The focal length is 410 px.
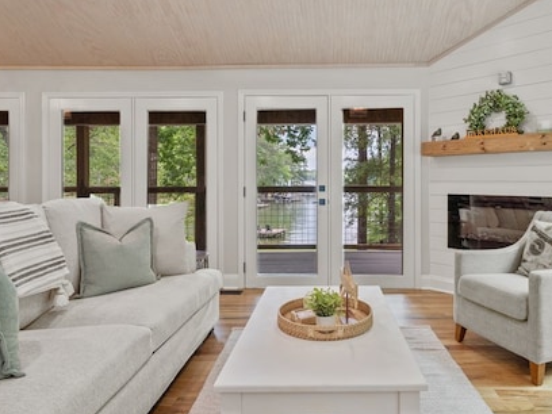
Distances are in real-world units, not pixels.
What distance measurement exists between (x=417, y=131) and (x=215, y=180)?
6.98 ft

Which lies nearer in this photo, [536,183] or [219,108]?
[536,183]

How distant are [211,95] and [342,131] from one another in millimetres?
1410

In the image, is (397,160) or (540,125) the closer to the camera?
(540,125)

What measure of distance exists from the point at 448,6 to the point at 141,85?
3111 millimetres

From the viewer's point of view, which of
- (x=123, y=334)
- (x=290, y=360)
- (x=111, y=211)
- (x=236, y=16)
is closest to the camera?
(x=290, y=360)

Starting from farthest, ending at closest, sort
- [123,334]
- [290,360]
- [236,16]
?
[236,16], [123,334], [290,360]

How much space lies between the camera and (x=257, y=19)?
3500 mm

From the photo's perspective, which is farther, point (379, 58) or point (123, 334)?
point (379, 58)

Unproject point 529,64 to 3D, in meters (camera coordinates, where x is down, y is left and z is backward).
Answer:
(-1.18, -2.10, -3.03)

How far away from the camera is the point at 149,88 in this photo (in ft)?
14.3

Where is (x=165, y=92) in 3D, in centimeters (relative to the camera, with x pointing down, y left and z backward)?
(-120, 112, -433)

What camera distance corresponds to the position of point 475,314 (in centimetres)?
255

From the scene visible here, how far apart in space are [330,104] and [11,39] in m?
3.08

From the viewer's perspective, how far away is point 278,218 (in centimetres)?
426

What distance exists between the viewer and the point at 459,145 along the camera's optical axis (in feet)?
11.4

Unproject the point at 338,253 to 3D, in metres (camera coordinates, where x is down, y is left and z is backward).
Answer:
(0.47, -0.66, -4.17)

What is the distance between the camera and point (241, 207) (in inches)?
169

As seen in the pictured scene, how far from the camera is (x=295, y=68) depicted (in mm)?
4102

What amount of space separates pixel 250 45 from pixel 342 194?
1.71 meters

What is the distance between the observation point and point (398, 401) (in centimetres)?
132

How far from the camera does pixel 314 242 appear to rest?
4.22 metres

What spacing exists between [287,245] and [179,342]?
2026 mm
